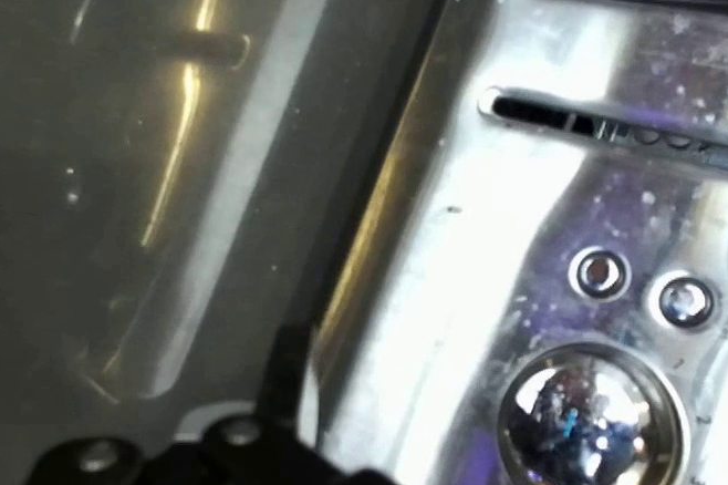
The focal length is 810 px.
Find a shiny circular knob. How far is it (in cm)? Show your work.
Pixel: (590, 421)
Edge pixels: (501, 431), (680, 431)
Apparent size = 680 - 501 = 179 px
Physical size ≈ 3.8 cm
Depth = focal length · physical size / apparent size = 810 · 3.8 / 179 = 17.2 cm
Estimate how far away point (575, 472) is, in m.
0.173
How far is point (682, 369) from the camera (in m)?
0.176
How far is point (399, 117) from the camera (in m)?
0.229
